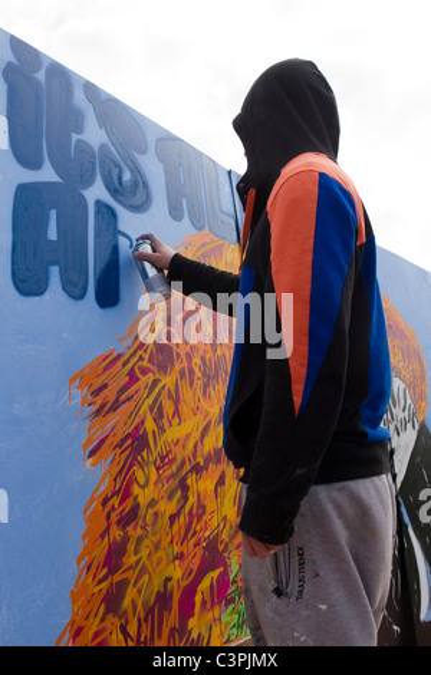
Distance, the black hoodie at (319, 318) to the hoodie sleeve at (312, 343)?
A) 0.259 m
B) 0.141 m
C) 0.042 m
D) 0.077 m
C
Tell me which of the spray paint can at (151, 273) and the black cuff of sleeve at (265, 523) is more distant from the lens.
A) the black cuff of sleeve
B) the spray paint can
B
Please report the distance between the lens and the black hoodie at (319, 318).
A) 1.150 m
B) 1.792 m
A
